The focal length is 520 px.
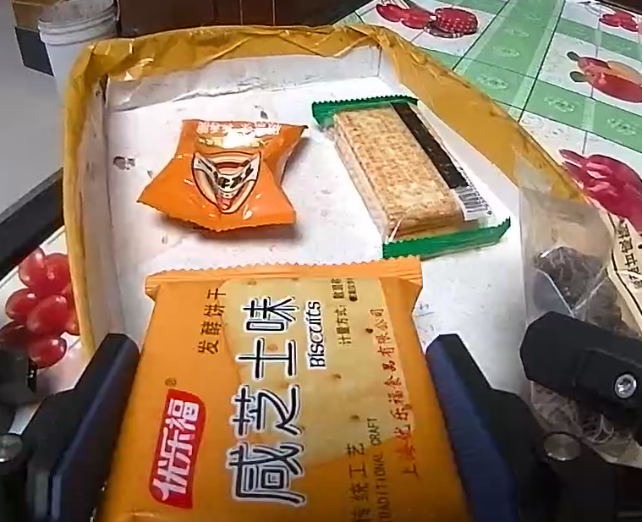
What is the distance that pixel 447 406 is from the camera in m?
0.102

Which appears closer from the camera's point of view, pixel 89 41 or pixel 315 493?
pixel 315 493

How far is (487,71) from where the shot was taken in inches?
14.20

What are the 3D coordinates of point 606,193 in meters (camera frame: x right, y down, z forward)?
(0.162, -0.034, 0.262)

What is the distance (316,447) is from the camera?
0.097 m

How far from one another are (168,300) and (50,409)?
0.155ft

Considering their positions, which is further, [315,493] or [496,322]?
[496,322]

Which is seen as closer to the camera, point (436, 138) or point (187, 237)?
point (187, 237)

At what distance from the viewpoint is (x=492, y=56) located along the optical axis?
382 mm

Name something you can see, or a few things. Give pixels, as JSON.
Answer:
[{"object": "tray", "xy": [85, 144]}]

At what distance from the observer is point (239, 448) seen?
0.095 metres

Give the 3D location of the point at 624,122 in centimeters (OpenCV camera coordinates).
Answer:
(22.1, -9.3, 31.9)

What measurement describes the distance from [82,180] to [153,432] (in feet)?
0.380

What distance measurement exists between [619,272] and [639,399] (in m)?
0.045

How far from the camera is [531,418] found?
0.087 metres

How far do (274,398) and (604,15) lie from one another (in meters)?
0.601

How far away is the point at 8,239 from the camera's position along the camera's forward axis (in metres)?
0.211

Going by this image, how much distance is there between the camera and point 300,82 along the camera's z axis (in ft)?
0.996
